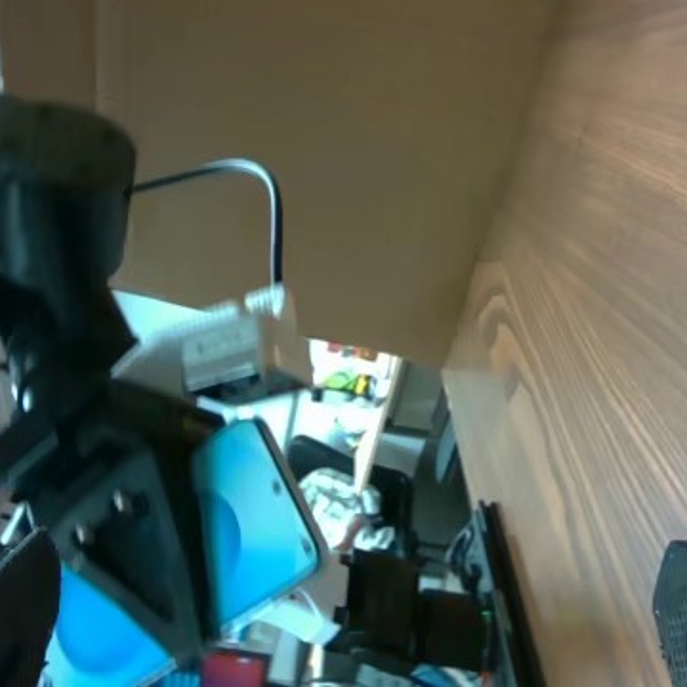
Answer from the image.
**Question:** Please report the left/right offset of the phone at 264,544 from the gripper. Answer in centimetres. No need to be exact. Leave out the unit. Positive means right.
**Answer:** -3

**Question:** Suppose you drive the end effector forward by 20 centimetres. Would you still come up short of the phone at 264,544? Yes or no?
**Answer:** No

